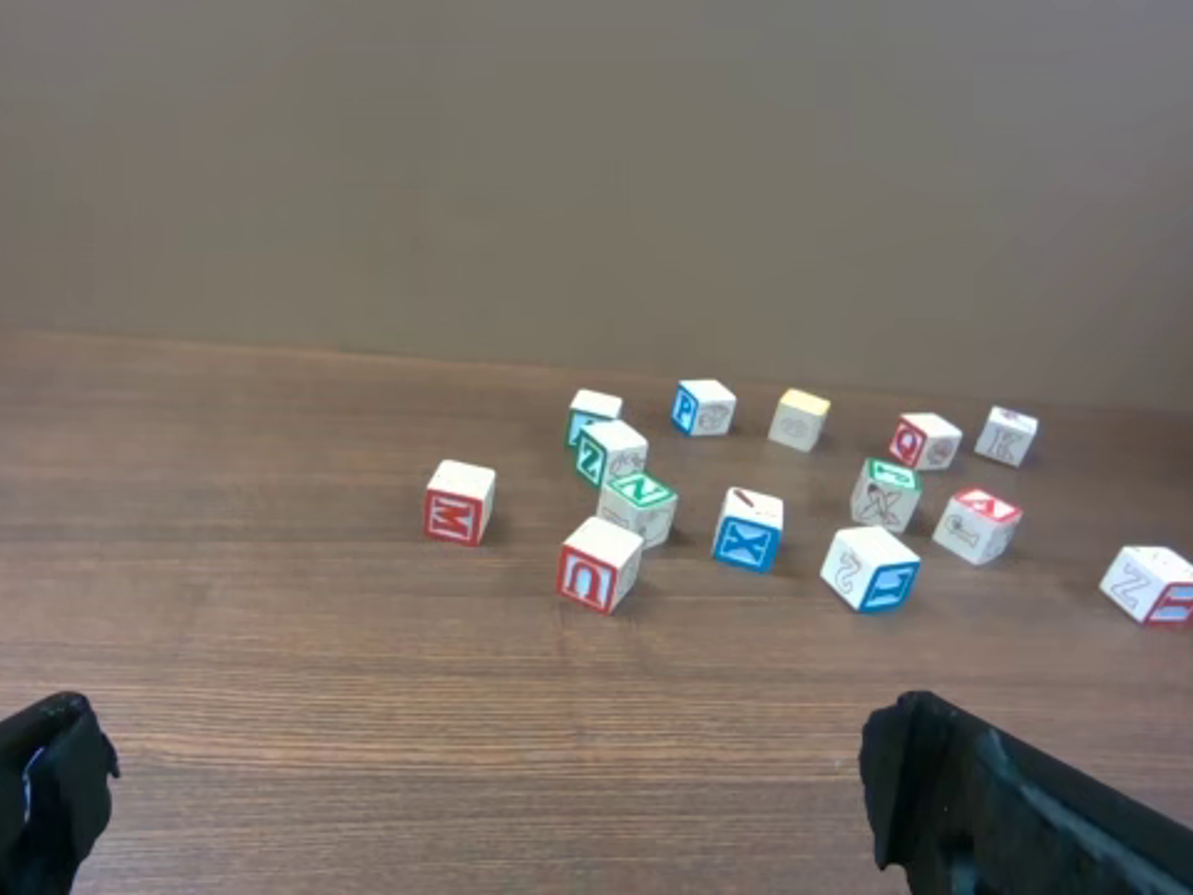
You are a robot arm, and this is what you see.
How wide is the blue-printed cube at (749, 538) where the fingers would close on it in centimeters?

3.3cm.

